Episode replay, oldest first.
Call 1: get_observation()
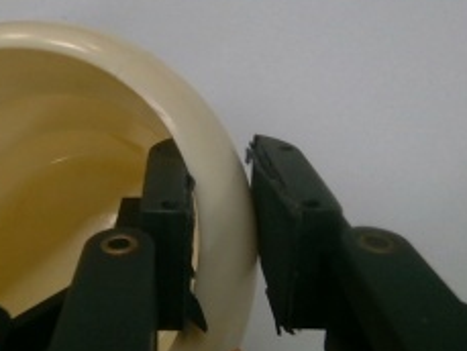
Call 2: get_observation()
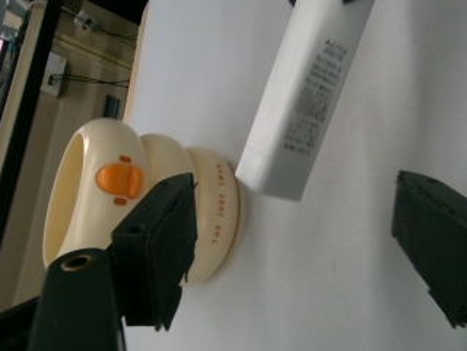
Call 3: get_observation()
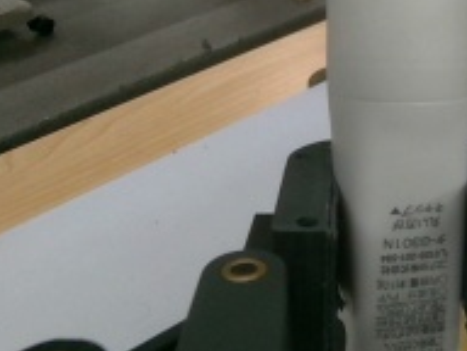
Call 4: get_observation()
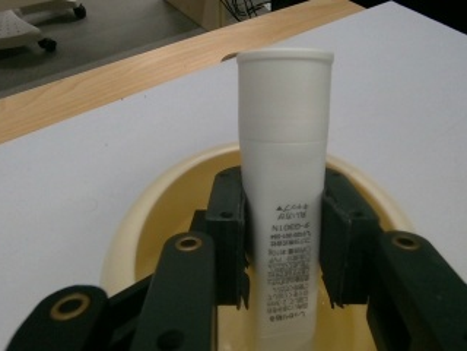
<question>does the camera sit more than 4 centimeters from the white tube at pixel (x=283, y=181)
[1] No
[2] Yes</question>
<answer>2</answer>
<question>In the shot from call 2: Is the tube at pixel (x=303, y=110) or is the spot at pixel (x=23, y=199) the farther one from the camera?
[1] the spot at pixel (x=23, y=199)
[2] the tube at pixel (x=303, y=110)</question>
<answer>1</answer>
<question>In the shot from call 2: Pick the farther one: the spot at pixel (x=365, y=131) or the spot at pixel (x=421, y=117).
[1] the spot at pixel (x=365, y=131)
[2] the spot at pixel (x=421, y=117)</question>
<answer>1</answer>
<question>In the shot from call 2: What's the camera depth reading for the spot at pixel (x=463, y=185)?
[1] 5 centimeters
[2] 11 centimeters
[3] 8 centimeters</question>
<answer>2</answer>
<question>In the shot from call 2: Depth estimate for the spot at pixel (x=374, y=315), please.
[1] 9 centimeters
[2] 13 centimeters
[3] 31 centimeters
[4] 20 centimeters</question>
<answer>2</answer>
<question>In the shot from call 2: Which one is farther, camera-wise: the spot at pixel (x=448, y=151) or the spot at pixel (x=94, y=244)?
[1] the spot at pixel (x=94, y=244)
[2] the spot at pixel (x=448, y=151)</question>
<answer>1</answer>
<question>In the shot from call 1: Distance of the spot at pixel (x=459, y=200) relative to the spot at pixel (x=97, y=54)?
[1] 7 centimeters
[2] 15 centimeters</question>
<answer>2</answer>
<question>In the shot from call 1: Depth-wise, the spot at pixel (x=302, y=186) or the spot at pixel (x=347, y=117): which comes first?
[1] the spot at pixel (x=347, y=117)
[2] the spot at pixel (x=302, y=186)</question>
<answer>2</answer>
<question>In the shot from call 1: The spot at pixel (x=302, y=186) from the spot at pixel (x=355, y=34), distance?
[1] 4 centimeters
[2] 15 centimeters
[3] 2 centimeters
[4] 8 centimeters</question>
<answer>2</answer>
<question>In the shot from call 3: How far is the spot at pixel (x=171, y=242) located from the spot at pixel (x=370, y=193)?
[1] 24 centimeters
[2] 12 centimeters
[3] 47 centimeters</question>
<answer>1</answer>
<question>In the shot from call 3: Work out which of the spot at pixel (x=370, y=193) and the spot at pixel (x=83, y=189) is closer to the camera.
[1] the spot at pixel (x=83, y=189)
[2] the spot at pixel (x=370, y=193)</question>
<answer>2</answer>
